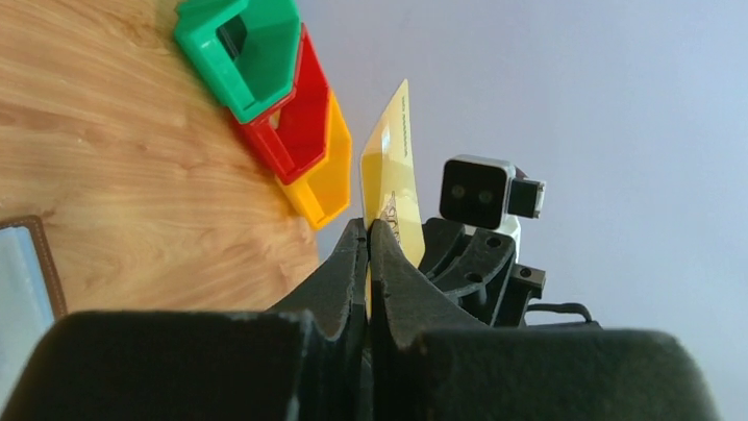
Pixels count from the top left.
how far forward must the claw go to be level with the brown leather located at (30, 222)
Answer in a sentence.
The brown leather located at (30, 222) lies ahead of the gripper tips, along the gripper axis, by 0.062 m.
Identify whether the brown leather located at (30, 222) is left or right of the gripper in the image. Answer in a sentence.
In the photo, the brown leather located at (30, 222) is found to the left of the gripper.
